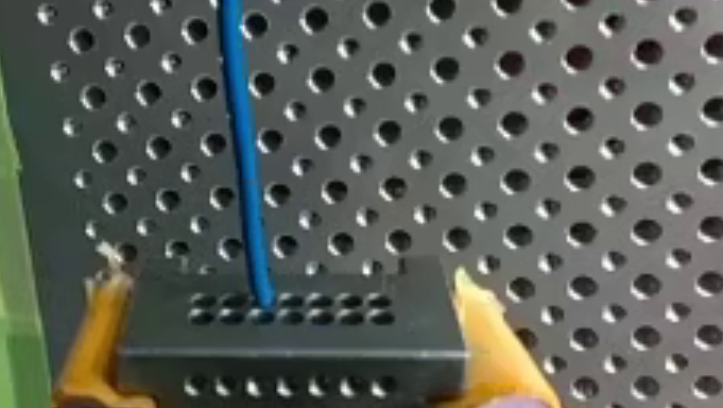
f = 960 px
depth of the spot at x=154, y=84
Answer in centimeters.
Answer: 32.4 cm
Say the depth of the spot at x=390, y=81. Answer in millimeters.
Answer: 314 mm
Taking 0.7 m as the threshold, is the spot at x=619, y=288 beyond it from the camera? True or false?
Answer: False
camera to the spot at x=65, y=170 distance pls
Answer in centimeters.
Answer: 33.5 cm
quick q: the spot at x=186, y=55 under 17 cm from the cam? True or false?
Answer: False
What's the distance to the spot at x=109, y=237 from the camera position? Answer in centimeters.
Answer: 34.3 cm
